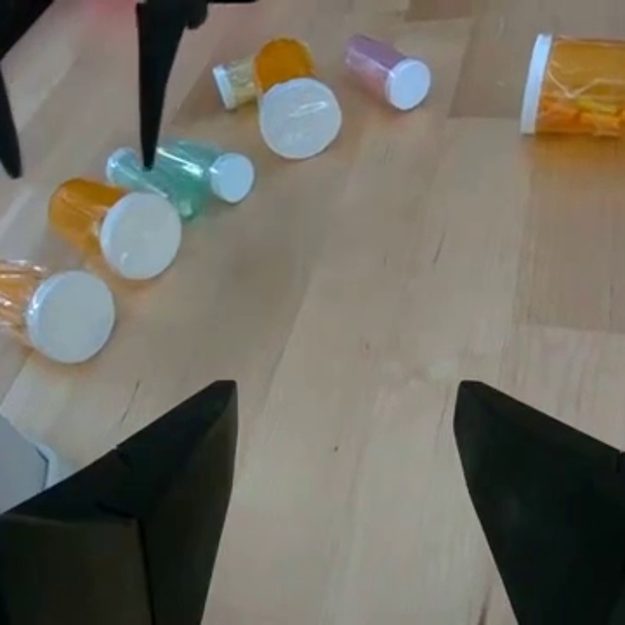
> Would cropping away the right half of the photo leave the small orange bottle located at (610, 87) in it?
no
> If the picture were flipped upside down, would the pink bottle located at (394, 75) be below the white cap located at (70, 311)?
yes
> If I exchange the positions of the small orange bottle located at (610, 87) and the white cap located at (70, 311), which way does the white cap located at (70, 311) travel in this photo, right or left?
right
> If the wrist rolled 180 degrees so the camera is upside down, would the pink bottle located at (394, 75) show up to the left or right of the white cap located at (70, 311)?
left
